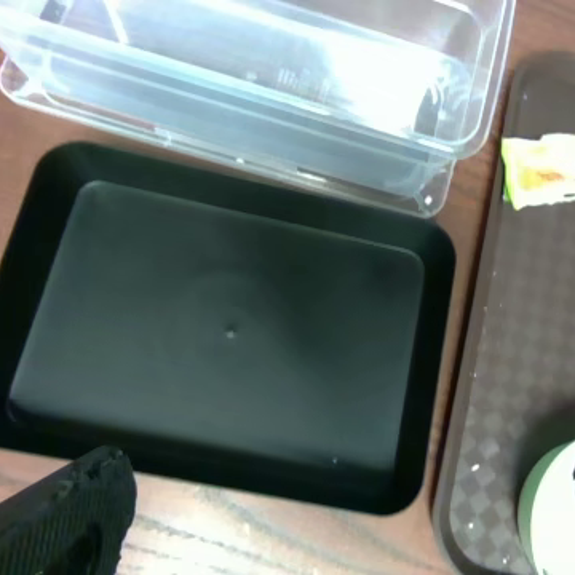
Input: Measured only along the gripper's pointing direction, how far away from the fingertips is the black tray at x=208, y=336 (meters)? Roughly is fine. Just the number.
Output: 0.22
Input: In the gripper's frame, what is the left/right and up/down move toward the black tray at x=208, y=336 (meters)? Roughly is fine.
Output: 0.10 to the left and 0.11 down
